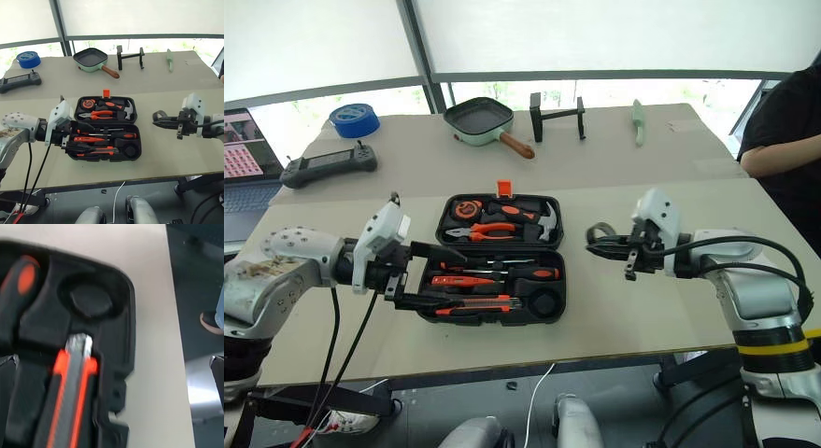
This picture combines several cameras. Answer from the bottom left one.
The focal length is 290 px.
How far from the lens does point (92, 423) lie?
17.4cm

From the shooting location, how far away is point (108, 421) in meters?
0.172

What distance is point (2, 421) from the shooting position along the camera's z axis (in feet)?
0.273

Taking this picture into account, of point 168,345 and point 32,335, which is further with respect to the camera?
point 168,345

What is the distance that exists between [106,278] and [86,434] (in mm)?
137

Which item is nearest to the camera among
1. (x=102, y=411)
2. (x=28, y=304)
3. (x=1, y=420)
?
(x=1, y=420)

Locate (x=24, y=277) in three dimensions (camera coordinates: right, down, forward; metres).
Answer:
(-0.068, -0.046, 0.225)

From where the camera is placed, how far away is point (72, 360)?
19.3cm

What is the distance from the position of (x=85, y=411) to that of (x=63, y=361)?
0.037 meters

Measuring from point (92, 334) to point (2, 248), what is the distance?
11.1 centimetres

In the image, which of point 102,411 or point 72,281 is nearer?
point 102,411

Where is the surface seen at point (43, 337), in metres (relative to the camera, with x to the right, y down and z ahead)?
(-0.048, 0.001, 0.204)

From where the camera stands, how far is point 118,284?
0.247 m

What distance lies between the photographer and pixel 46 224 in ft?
1.026

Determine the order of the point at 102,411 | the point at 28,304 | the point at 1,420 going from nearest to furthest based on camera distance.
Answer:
1. the point at 1,420
2. the point at 102,411
3. the point at 28,304

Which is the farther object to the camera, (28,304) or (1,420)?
(28,304)

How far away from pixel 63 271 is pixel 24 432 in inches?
5.38

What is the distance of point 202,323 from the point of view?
3.776ft

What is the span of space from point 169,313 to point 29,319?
0.129m

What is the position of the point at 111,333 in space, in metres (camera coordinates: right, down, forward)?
(0.000, -0.001, 0.214)

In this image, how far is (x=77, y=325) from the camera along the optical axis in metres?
0.220

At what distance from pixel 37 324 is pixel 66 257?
0.074 metres

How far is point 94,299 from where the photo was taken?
0.239 meters
